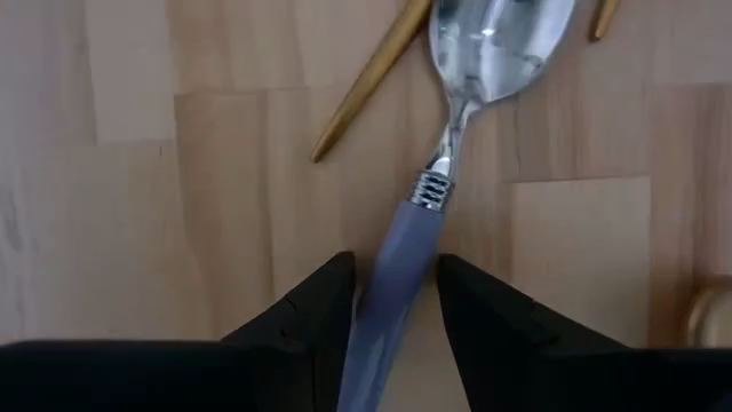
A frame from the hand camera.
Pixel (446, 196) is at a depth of 9.8cm.
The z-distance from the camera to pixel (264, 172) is 9.7cm.
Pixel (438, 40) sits 9.3cm from the camera.
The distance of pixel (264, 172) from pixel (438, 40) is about 5.6cm.
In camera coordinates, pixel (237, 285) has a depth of 9.8cm.
